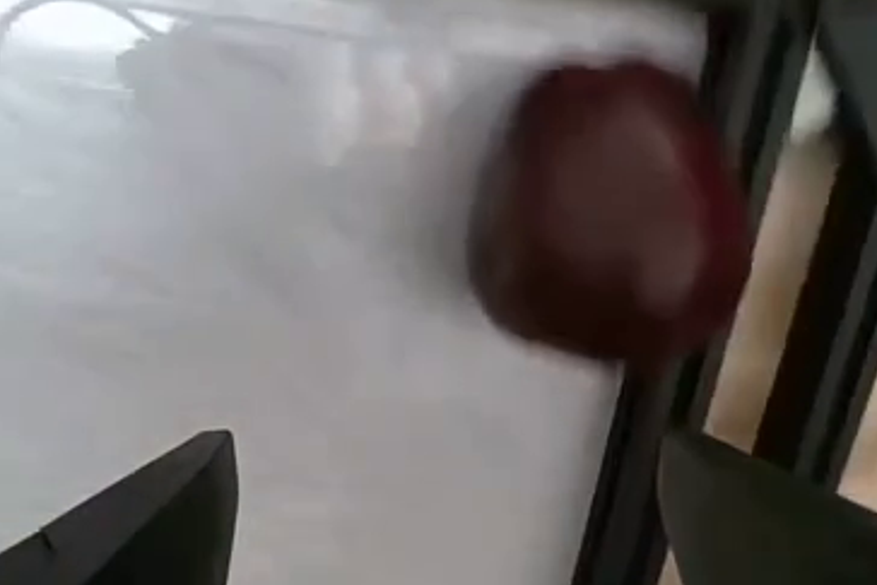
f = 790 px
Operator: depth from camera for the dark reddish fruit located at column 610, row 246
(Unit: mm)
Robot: 185 mm
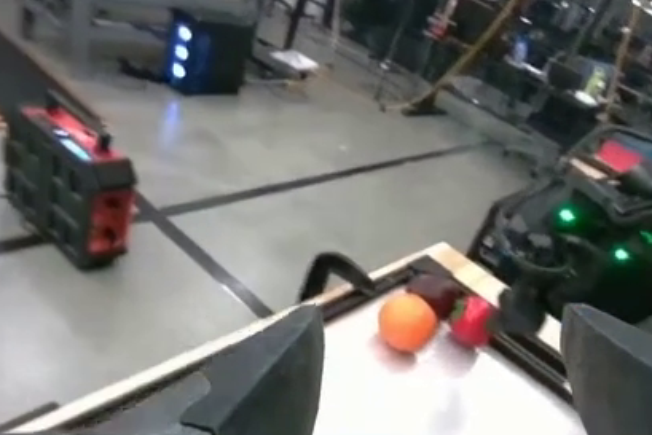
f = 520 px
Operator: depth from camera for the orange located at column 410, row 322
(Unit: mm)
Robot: 647 mm
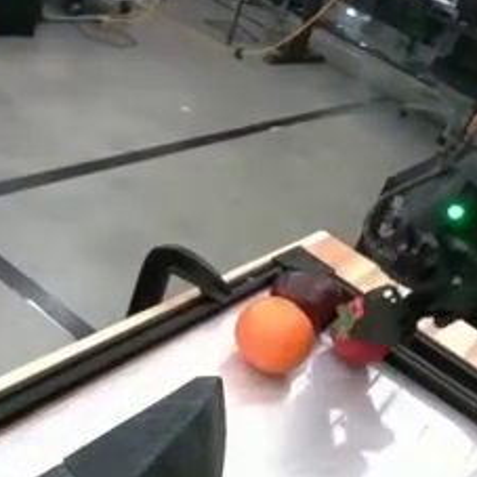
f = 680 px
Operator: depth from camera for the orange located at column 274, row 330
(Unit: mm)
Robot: 643 mm
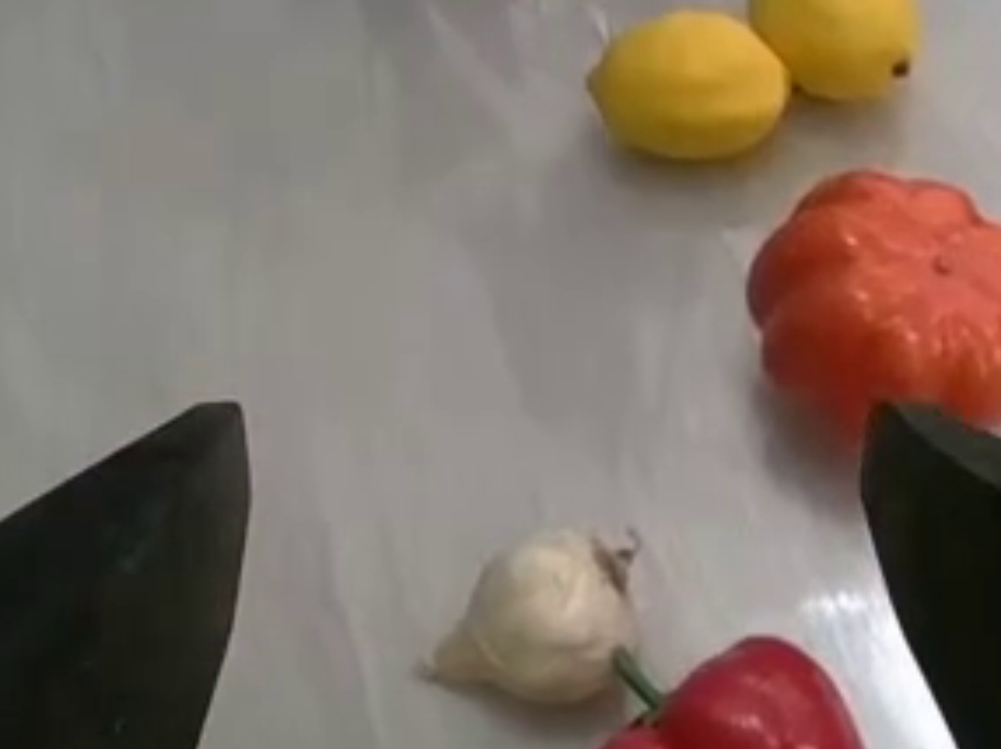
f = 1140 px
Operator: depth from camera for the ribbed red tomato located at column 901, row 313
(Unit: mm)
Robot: 296 mm
